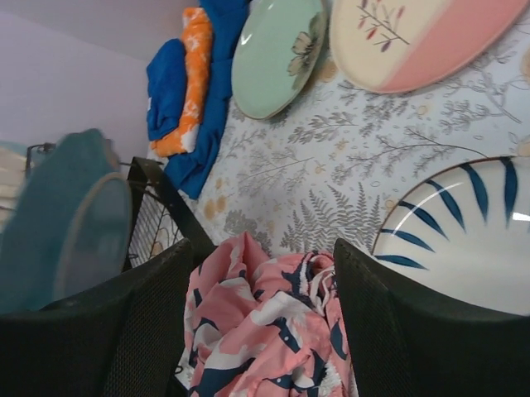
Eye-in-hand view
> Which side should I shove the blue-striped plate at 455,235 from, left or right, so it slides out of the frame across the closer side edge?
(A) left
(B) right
(A) left
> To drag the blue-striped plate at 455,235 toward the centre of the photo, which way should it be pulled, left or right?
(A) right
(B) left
(B) left
